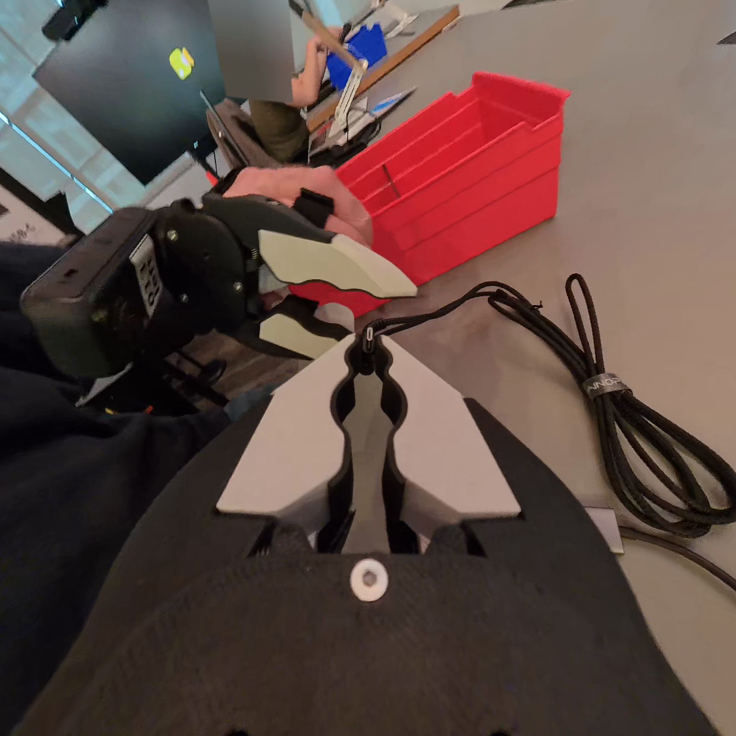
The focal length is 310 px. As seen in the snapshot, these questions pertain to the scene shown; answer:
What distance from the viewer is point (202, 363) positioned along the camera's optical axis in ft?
7.303

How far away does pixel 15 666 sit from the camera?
0.169 meters

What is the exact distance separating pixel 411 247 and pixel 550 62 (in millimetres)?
562

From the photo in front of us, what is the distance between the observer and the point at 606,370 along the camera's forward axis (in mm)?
207

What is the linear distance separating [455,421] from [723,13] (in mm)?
665

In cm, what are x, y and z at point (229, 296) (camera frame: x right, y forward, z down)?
(-8.7, 19.3, -4.5)

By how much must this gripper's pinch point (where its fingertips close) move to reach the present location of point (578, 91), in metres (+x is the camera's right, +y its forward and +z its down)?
(0.300, 0.287, -0.380)

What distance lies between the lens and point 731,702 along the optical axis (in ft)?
0.382

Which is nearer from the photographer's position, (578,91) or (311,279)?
(311,279)

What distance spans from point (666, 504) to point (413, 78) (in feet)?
4.518

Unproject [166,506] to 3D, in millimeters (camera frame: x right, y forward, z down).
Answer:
(-42, 64, 29)

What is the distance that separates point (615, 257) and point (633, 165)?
130 millimetres

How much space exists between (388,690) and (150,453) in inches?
13.70

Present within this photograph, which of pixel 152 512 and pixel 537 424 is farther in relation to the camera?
pixel 537 424

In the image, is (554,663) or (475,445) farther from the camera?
(475,445)

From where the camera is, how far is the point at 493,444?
7.9 cm

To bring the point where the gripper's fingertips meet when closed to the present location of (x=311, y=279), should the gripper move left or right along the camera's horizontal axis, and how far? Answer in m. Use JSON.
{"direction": "left", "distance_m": 0.033}

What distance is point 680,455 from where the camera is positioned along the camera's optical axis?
6.25 inches

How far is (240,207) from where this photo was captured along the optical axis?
0.534 feet

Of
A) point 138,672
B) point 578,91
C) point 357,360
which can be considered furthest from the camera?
point 578,91

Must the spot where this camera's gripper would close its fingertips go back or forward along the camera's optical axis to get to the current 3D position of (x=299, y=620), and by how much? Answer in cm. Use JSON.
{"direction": "back", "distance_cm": 10.7}

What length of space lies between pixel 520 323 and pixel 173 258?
252 mm

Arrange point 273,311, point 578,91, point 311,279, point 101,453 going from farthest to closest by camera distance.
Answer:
point 578,91 → point 101,453 → point 273,311 → point 311,279

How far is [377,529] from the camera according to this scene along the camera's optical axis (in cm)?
22.2

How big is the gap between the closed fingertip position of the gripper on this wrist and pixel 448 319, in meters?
0.176

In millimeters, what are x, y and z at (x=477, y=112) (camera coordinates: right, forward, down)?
(141, 397, -328)

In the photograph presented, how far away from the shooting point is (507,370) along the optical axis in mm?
243
